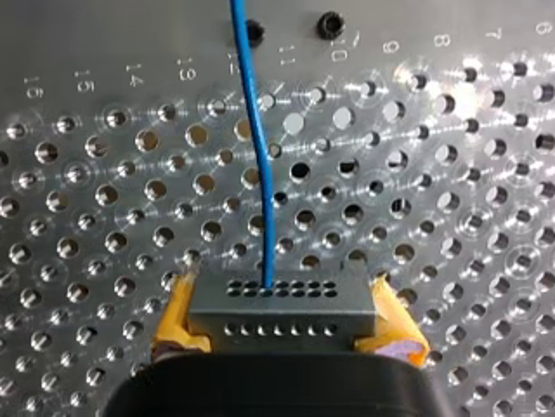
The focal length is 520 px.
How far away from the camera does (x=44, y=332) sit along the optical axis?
22.6 centimetres

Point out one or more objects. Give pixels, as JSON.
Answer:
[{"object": "connector", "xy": [281, 308]}]

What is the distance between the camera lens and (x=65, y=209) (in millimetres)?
215

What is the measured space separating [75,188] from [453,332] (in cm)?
17.6

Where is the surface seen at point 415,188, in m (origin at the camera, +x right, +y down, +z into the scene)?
(0.057, -0.008, 0.218)

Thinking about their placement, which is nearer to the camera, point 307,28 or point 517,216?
point 307,28

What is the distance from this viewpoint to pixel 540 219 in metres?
0.222

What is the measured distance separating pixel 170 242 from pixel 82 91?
2.72 inches

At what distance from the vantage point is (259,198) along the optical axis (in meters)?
0.216

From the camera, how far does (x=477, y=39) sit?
0.206 meters

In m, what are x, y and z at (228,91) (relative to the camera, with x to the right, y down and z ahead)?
(-0.020, -0.046, 0.207)

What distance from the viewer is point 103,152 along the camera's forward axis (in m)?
0.212

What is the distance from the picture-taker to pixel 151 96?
20.7cm

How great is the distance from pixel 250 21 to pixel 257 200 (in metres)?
0.069

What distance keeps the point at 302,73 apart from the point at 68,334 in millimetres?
149

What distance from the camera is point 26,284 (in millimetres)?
221
